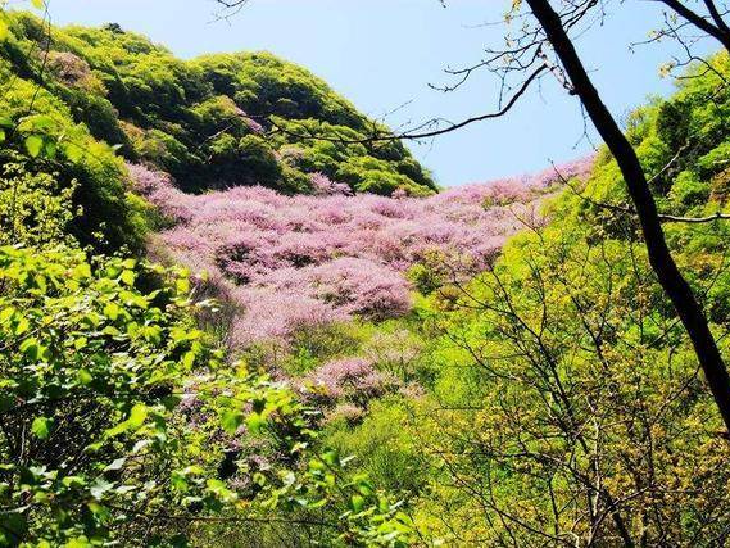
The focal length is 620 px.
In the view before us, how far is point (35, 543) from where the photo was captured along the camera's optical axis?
239 centimetres

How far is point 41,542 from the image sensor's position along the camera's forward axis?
240 centimetres

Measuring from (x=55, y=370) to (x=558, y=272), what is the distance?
5.07m

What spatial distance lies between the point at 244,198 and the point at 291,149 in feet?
29.9

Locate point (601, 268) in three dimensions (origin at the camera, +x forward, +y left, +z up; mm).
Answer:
(9527, -3623, 79)

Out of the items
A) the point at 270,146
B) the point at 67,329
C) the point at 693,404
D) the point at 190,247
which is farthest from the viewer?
the point at 270,146

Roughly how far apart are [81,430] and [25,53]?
1942 cm

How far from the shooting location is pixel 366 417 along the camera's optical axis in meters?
14.7

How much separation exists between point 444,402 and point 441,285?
8.45 m

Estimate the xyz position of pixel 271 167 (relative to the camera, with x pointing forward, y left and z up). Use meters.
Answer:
(35.41, 5.38, 6.12)

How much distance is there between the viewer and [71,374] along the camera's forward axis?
3153mm

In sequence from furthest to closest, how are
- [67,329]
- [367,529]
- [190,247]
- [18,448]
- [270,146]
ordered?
[270,146] → [190,247] → [18,448] → [67,329] → [367,529]

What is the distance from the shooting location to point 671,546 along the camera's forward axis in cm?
446

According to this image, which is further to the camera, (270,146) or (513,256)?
(270,146)

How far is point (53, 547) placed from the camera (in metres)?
2.68

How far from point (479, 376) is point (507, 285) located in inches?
93.2

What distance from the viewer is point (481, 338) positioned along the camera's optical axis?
36.8 ft

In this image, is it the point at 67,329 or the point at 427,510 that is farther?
the point at 427,510

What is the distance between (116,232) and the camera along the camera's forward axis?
1539 centimetres

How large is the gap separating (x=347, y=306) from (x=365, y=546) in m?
18.5

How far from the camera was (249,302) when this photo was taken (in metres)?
20.5

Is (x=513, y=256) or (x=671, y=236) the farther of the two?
(x=513, y=256)

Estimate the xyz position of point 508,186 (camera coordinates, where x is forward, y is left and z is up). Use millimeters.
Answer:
(33655, -7802, 4742)
